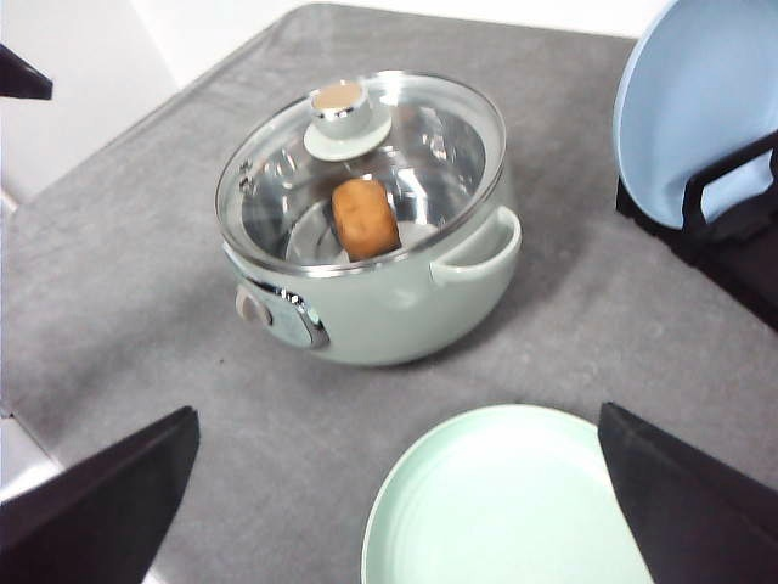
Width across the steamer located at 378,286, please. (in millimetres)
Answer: 221 mm
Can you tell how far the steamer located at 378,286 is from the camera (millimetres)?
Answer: 379 mm
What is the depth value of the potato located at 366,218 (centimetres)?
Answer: 46.0 cm
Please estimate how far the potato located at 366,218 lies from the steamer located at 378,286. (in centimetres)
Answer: 10.1 cm
